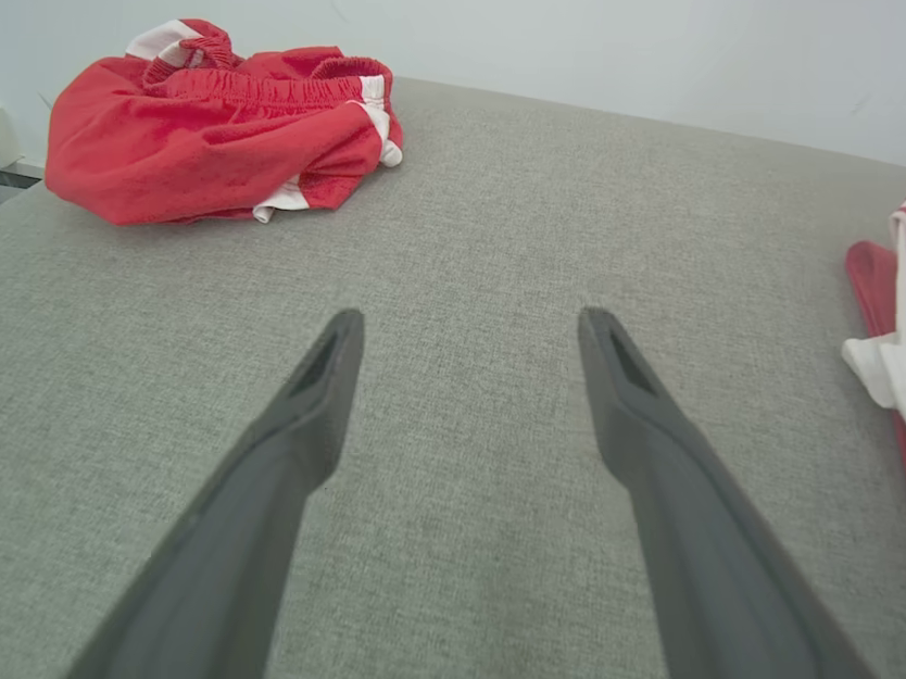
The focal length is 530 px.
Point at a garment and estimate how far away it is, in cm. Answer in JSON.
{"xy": [302, 139], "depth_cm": 24.5}
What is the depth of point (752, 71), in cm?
53.0
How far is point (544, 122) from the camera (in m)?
0.378
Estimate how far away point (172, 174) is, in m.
0.221
